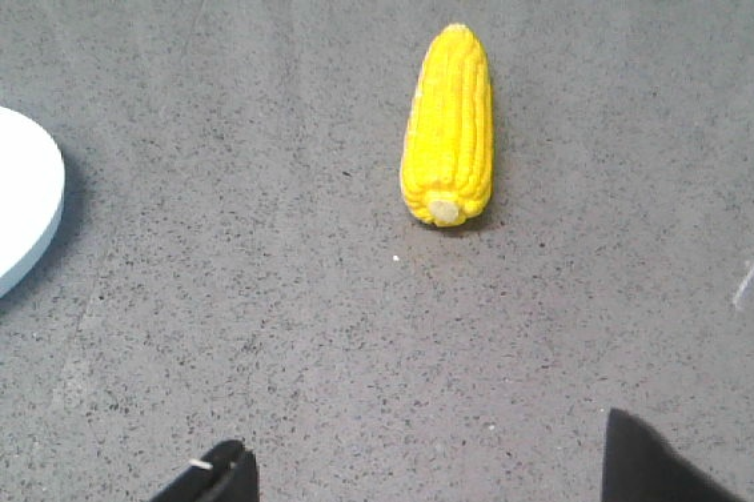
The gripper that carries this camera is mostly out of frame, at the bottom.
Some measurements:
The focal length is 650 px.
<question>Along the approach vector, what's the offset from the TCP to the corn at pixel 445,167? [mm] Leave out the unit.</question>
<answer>250</answer>
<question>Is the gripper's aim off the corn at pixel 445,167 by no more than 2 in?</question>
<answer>Yes</answer>
